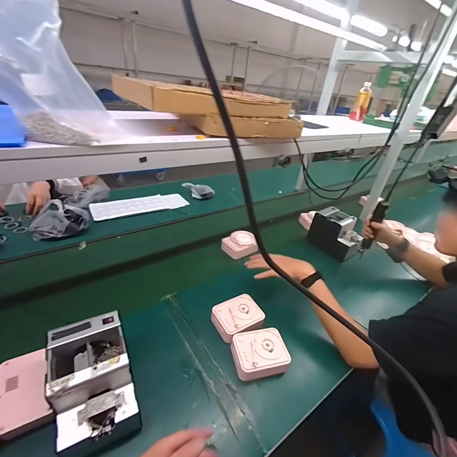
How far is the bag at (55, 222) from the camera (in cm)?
95.3
